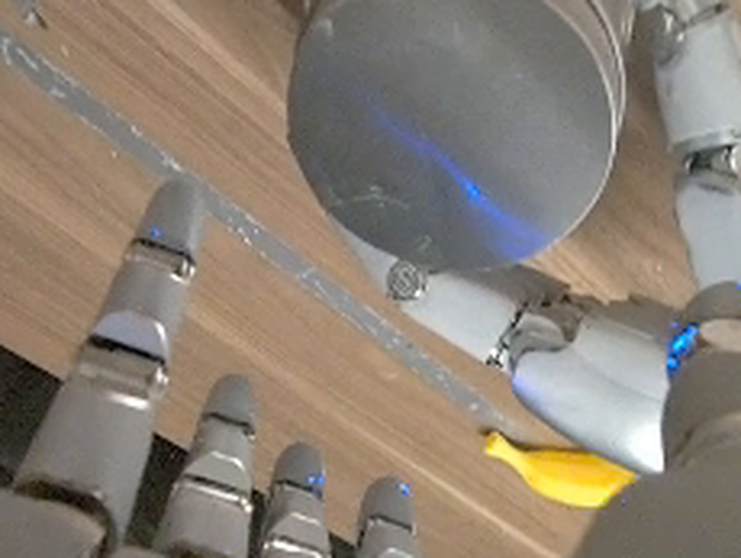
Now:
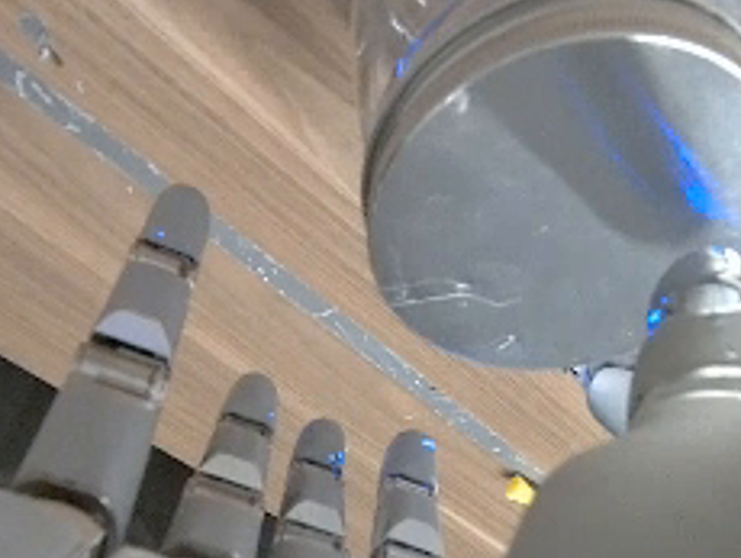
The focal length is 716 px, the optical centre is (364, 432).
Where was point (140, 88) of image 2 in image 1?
[122, 50]
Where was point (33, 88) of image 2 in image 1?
[19, 54]
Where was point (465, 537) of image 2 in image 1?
[449, 503]
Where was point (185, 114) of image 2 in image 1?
[166, 74]
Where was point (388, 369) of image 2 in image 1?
[367, 326]
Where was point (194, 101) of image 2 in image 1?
[175, 60]
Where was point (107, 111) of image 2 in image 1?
[91, 74]
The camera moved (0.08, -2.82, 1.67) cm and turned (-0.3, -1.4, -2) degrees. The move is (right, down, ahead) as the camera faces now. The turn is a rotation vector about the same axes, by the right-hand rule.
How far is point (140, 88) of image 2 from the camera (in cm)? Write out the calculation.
In image 1: (122, 50)
Lens distortion: small, but non-square pixels can throw off triangulation
Estimated depth: about 30.7 cm
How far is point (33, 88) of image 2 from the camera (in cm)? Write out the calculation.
In image 1: (19, 54)
Lens distortion: small, but non-square pixels can throw off triangulation
Estimated depth: about 32.0 cm
